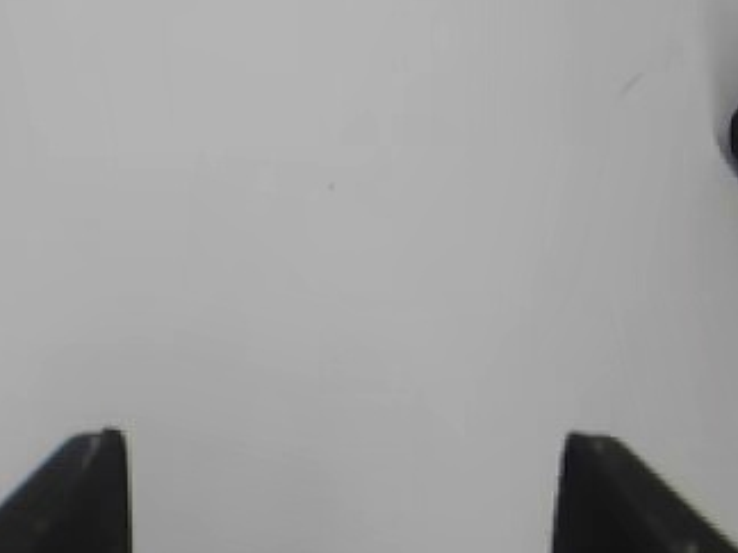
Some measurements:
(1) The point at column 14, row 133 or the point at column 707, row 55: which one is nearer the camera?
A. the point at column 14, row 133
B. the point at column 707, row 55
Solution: A
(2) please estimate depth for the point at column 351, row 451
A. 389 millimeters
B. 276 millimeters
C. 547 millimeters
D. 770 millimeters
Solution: A
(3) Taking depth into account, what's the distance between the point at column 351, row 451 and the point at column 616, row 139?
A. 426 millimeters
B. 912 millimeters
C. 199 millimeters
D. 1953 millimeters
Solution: C
